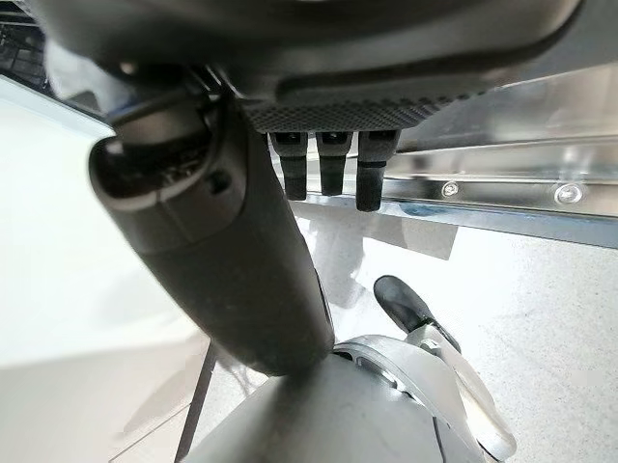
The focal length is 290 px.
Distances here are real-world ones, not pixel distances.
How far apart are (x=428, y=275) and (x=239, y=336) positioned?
0.598 meters

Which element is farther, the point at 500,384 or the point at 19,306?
the point at 500,384

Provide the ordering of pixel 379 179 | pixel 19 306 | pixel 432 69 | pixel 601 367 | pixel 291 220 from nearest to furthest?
1. pixel 432 69
2. pixel 291 220
3. pixel 379 179
4. pixel 19 306
5. pixel 601 367

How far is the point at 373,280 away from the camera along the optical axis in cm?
65.1

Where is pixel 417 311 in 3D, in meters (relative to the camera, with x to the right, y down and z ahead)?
(0.207, 0.135, 0.555)

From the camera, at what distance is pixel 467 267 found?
1.920ft

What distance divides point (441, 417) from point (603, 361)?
63.2 cm

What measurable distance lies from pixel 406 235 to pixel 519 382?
0.348 meters

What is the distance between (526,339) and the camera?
553mm

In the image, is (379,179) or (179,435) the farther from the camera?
(179,435)

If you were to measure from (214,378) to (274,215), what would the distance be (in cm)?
80.8

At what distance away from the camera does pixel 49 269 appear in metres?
0.274

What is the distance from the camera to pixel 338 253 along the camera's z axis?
68.5cm

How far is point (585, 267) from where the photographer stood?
20.73 inches

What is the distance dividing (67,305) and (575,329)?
0.775 meters

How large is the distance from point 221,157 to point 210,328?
0.044m

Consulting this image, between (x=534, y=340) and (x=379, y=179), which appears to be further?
(x=534, y=340)

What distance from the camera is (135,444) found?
0.471 m

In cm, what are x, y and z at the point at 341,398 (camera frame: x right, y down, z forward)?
(1.0, 5.0, 9.2)

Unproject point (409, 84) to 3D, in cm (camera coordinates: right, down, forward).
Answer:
(1.9, -2.9, 5.4)

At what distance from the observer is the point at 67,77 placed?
45 millimetres

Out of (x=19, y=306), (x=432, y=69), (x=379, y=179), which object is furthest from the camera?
(x=19, y=306)

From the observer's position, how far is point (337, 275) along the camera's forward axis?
68.3 cm
